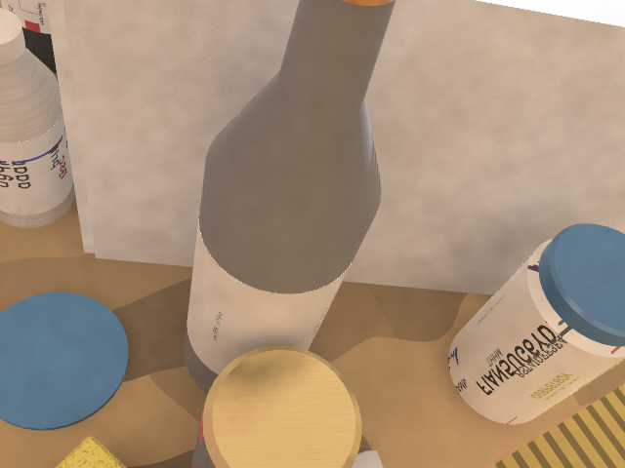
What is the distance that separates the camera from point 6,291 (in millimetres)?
414

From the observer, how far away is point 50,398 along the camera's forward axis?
14.95 inches

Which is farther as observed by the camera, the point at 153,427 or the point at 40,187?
the point at 40,187

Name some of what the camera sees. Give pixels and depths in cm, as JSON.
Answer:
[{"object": "coaster", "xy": [59, 360], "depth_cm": 39.3}]

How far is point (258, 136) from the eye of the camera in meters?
0.24

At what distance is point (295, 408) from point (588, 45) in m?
0.21

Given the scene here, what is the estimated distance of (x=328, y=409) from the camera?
30.0 centimetres

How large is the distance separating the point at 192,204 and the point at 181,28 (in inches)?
5.12

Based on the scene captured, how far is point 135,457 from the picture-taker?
0.38 m

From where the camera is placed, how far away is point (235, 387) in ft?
0.97

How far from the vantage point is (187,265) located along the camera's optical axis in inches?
17.72

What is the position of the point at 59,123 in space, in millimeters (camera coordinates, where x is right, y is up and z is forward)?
(-153, 67, 391)

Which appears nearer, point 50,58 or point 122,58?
point 122,58

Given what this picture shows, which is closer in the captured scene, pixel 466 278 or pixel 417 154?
pixel 417 154

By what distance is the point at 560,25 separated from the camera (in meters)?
0.28

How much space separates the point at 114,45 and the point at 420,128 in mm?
155

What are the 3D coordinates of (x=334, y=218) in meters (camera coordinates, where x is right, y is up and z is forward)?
(0.008, 0.006, 0.250)

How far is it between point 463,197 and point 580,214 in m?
0.08
